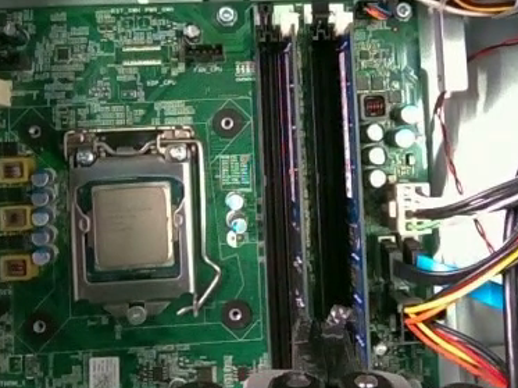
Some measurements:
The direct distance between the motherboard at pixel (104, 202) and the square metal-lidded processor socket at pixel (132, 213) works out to 1.1 centimeters.
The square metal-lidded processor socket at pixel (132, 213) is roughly 2.9 centimeters across.
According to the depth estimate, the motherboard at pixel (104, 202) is 21.1 centimeters from the camera.
